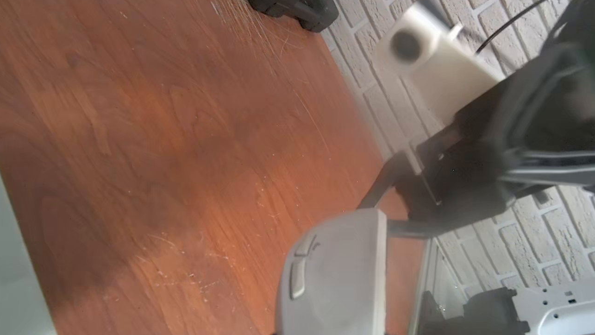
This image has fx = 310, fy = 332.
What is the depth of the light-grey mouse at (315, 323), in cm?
7.1
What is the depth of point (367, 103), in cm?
74.8
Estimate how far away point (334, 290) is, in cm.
7.4
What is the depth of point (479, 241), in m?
0.75
